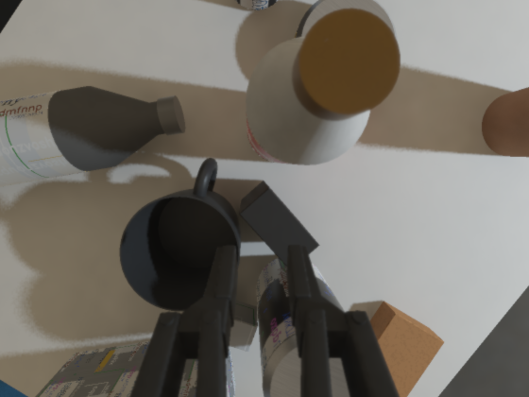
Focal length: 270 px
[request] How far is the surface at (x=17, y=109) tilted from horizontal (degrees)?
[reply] Approximately 33 deg.
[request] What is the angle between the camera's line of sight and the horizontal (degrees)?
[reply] Approximately 81 deg.
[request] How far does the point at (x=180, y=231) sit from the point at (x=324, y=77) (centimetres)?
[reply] Approximately 21.5 centimeters.
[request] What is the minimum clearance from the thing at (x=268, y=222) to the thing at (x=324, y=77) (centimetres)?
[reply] Approximately 1.9 centimeters.
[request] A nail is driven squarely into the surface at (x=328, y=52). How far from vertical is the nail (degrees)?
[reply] Approximately 0 deg.
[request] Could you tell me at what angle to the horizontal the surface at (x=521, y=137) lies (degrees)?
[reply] Approximately 88 deg.
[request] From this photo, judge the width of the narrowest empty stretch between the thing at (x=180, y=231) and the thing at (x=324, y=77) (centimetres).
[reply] Approximately 3.2 centimeters.
